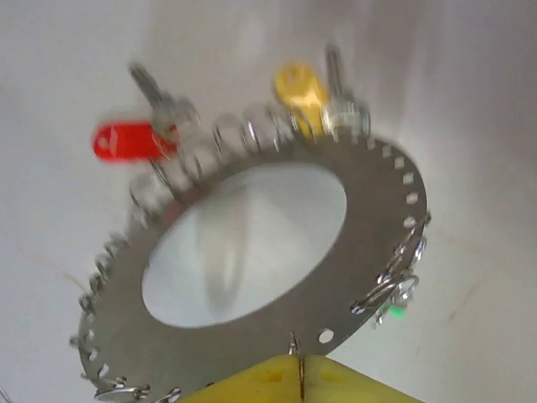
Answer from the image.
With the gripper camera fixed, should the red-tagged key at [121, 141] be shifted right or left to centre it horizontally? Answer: right
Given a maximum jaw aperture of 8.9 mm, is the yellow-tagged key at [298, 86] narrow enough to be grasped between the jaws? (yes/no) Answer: no
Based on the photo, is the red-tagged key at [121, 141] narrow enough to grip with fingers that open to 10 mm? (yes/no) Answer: no
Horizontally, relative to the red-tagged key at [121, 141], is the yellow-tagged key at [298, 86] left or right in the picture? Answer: right
